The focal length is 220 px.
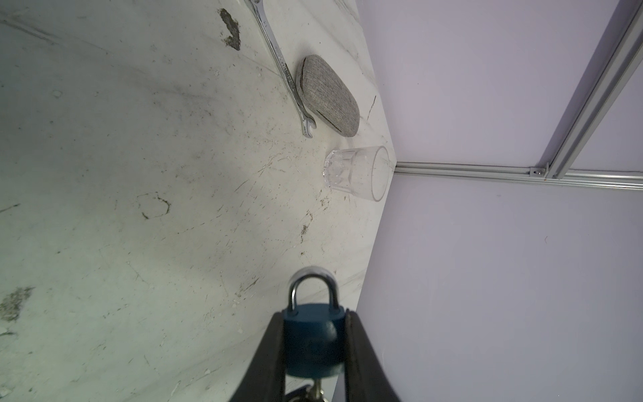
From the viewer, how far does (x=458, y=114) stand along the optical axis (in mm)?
548

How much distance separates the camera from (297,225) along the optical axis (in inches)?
13.53

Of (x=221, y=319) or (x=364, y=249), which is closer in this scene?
(x=221, y=319)

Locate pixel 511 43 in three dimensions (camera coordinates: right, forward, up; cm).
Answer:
(34.0, 39.3, 25.1)

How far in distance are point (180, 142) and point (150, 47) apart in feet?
0.22

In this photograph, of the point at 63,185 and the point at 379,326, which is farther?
the point at 379,326

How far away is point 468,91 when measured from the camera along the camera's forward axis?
49.1cm

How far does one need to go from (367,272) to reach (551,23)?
2.037 feet

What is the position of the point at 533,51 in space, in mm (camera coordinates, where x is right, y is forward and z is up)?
(378, 392, 237)

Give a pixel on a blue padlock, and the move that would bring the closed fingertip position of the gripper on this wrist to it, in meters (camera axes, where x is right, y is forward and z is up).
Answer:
[312, 342], offset (0.000, -0.012, 0.002)

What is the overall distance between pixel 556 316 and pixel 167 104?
763mm

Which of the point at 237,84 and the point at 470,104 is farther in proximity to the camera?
the point at 470,104

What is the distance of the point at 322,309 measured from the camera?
90 millimetres

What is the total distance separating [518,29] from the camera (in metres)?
0.37

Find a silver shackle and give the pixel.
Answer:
[313, 283]

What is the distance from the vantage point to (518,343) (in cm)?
48.9

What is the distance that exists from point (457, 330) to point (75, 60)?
73.9cm

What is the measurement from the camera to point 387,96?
0.57m

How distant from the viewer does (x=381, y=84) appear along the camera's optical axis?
54.9 cm
